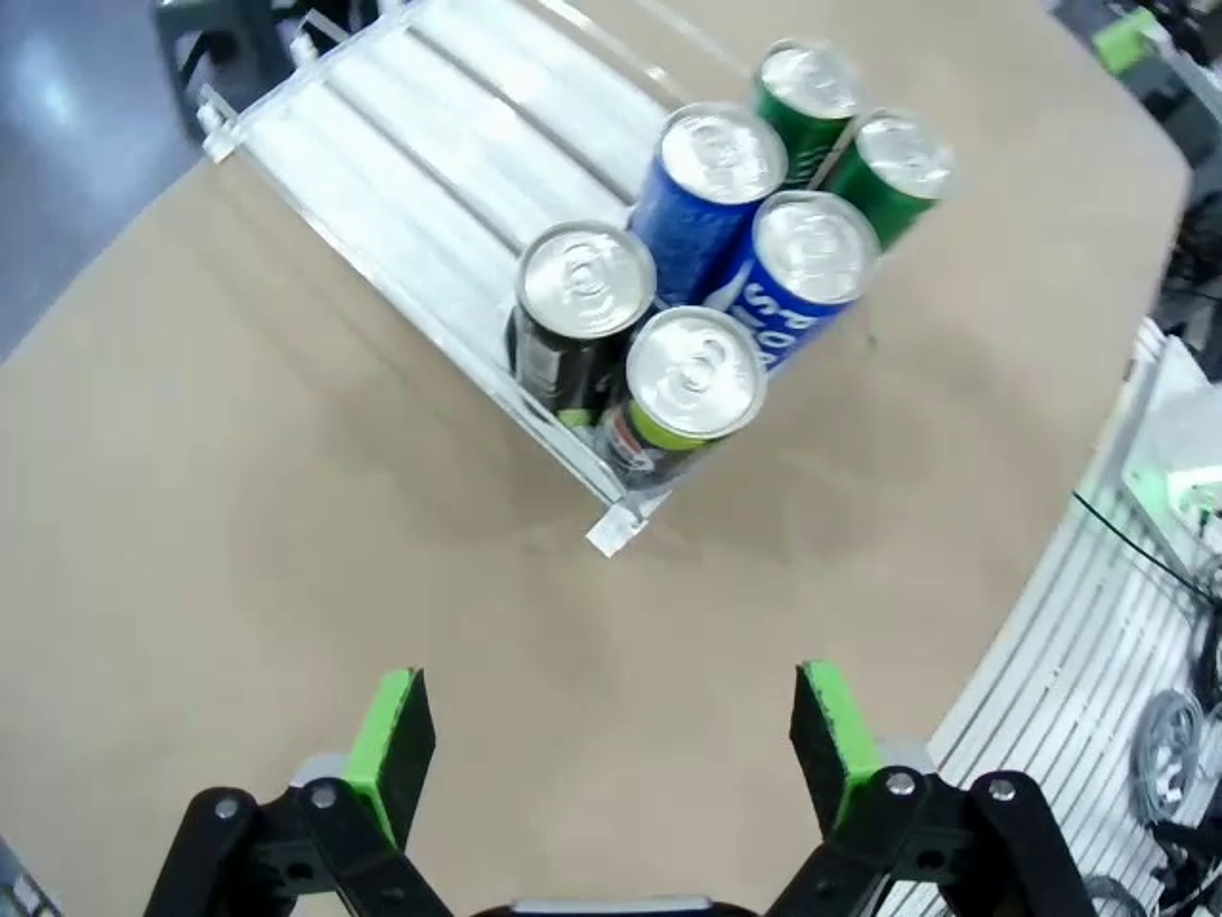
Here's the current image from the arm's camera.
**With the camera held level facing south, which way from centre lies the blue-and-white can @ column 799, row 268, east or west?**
west

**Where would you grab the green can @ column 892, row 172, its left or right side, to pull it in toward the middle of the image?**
left

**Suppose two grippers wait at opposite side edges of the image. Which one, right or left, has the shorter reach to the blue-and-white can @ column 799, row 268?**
right

